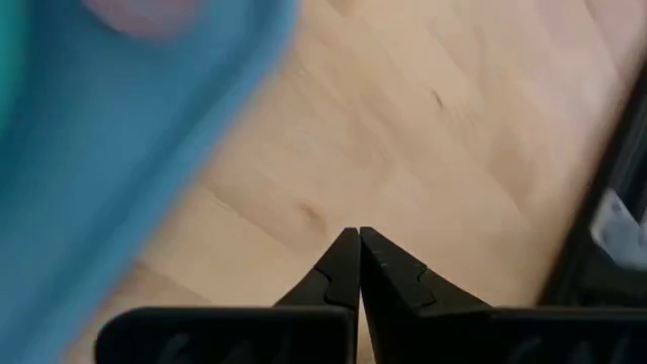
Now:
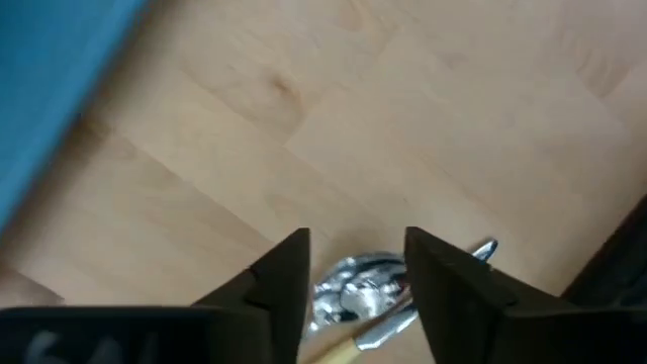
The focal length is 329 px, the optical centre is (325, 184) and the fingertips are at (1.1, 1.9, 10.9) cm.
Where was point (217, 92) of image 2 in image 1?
[256, 222]
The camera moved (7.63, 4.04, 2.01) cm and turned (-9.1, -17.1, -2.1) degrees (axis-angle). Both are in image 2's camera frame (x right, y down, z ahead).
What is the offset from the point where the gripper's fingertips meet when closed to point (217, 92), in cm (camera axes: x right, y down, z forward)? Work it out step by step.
In image 1: (256, 222)
Lens distortion: small
Without the rotation = (256, 222) rotated by (9.1, 17.1, 2.1) degrees = (355, 168)
Disparity in x = 355 - 217 = 138 px
Pixels from centre = 355 - 325 = 30 px
Depth = (focal length * move right - pixels from centre * move ahead) / disparity = (329 * 7.63 - 30 * 2.01) / 138 = (2510.27 - 60.3) / 138 = 2449.97 / 138 = 17.8 cm
Right of the camera = (x - centre x) * depth / focal length = (217 - 325) * 17.8 / 329 = -5.8 cm
Down from the camera = (y - centre y) * depth / focal length = (92 - 184) * 17.8 / 329 = -5.0 cm
From the fingertips = (right, down, depth) - fingertips = (-5.8, -5.0, 17.8) - (1.1, 1.9, 10.9) = (-6.9, -6.9, 6.9) cm
Is that point where the fingertips would close? no
